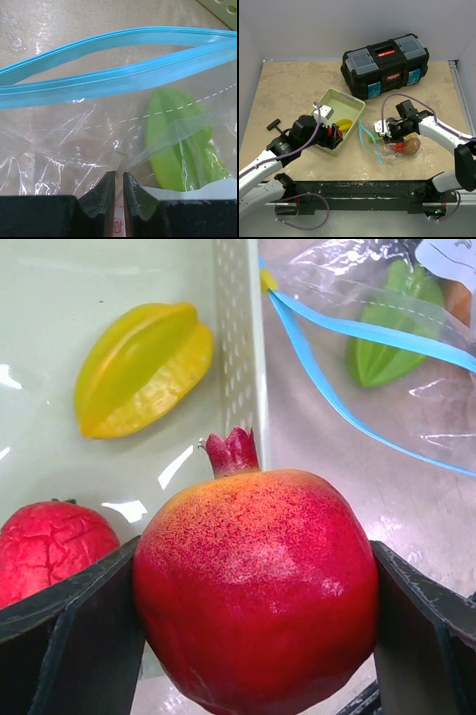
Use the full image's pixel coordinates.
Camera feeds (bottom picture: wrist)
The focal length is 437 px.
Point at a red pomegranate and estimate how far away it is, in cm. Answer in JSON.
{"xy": [253, 619], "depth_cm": 9.6}
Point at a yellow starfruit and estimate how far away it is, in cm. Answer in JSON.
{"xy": [142, 366], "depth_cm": 23.8}
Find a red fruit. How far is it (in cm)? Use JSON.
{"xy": [47, 553], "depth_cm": 20.3}
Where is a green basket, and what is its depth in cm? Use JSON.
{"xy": [239, 341], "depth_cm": 24.8}
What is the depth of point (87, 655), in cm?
9.1
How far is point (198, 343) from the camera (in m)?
0.258
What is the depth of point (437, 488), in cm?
34.1
